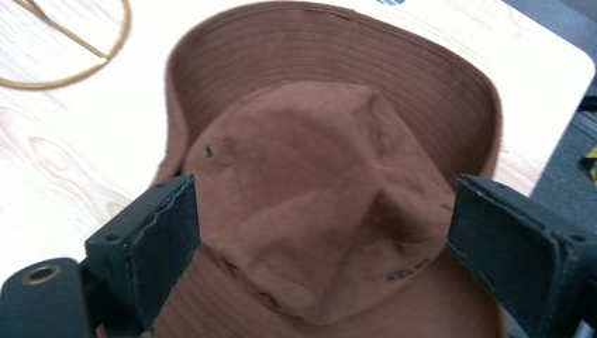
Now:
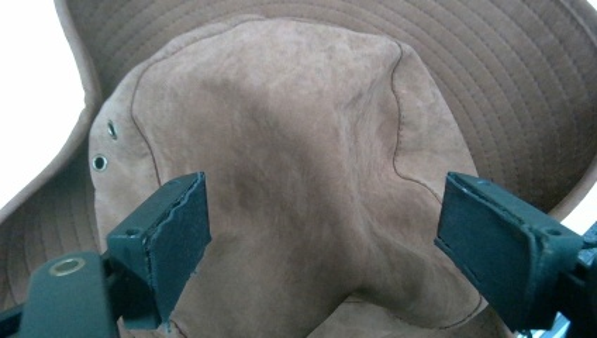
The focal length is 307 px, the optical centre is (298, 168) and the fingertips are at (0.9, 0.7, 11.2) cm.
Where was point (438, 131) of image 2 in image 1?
[404, 140]
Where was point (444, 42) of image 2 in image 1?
[396, 94]
